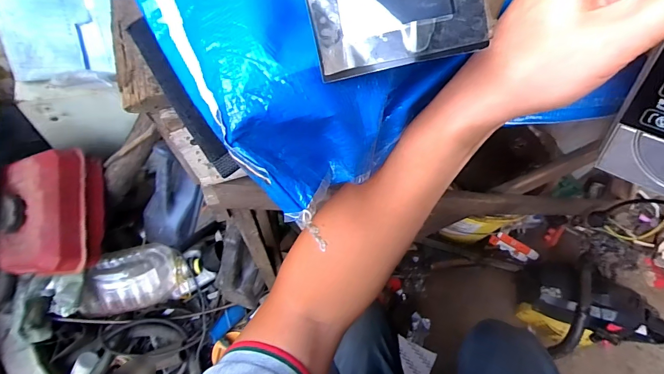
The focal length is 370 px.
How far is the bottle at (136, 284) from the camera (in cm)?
87.2
